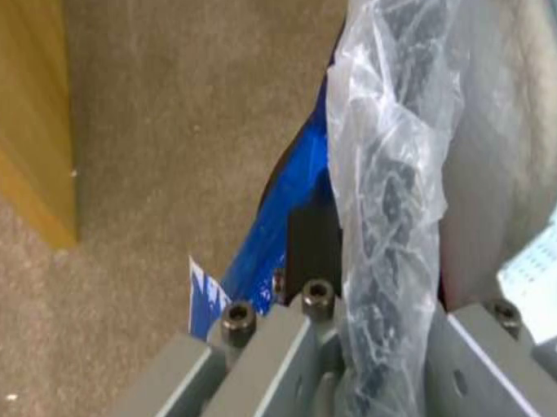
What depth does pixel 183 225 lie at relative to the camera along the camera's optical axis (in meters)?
0.454

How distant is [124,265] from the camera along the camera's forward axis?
435 millimetres

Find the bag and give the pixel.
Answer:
(393,107)

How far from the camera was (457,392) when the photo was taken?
0.281 feet

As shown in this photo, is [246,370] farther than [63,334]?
No

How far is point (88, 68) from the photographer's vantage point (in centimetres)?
50.0

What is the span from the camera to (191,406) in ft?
0.257

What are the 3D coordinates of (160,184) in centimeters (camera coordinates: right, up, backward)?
(-13.5, 2.1, -46.6)

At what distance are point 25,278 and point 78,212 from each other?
0.230 ft

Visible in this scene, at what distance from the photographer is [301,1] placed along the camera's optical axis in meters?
0.564

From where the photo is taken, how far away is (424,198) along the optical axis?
3.55 inches

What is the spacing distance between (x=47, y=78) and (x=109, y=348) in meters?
0.218

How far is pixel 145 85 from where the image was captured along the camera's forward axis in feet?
1.642

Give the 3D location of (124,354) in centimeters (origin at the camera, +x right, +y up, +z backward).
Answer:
(-15.4, -11.0, -41.1)

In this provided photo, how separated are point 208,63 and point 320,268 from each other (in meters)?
0.443

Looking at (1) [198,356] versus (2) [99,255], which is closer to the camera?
(1) [198,356]

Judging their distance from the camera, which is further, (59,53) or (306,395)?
(59,53)
